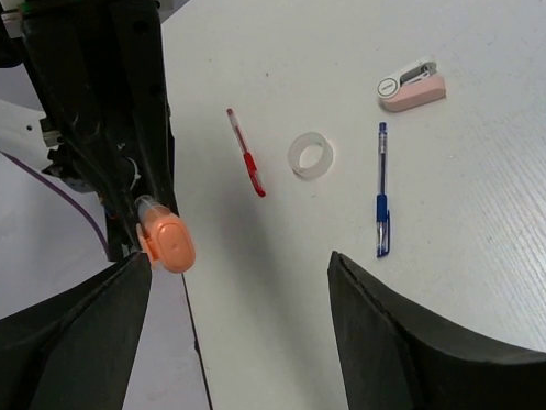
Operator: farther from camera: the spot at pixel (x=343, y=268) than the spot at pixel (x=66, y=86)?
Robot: No.
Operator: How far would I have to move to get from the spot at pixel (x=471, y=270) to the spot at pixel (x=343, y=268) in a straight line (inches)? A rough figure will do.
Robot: 12 inches.
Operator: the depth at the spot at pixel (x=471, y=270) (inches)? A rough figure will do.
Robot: 16 inches.
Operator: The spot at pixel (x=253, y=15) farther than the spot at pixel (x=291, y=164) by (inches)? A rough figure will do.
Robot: 5 inches.
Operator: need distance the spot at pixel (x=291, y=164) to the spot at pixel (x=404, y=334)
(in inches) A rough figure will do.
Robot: 17 inches.
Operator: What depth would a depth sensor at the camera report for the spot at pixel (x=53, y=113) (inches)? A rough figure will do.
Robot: 9 inches.
